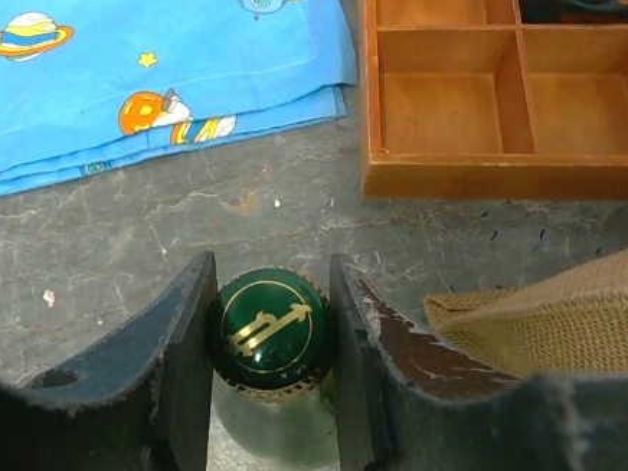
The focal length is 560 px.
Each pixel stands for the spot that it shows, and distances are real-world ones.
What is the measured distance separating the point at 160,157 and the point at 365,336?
0.918 feet

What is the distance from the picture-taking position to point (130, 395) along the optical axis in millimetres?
65

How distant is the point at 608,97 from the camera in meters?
0.357

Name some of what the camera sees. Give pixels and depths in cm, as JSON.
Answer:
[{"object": "green-capped bottle", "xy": [270, 334], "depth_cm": 11.6}, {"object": "worktop", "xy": [102, 267], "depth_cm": 32.5}]

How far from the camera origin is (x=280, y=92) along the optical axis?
1.160 feet

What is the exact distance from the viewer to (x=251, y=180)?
0.342 m

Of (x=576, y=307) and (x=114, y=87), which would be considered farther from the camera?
(x=114, y=87)

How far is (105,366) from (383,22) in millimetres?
346

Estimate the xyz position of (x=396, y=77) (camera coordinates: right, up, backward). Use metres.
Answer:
(0.053, 0.102, -0.359)

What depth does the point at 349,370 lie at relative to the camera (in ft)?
0.257

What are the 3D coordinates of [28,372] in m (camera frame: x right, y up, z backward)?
(-0.158, -0.075, -0.306)

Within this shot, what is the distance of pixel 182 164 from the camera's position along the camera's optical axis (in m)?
0.345

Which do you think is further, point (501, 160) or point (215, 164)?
point (215, 164)

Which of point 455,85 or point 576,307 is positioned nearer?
point 576,307

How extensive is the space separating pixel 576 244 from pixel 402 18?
0.599 feet

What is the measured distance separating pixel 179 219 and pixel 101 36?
0.142 m

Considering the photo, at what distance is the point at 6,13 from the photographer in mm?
368

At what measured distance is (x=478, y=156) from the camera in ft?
0.968
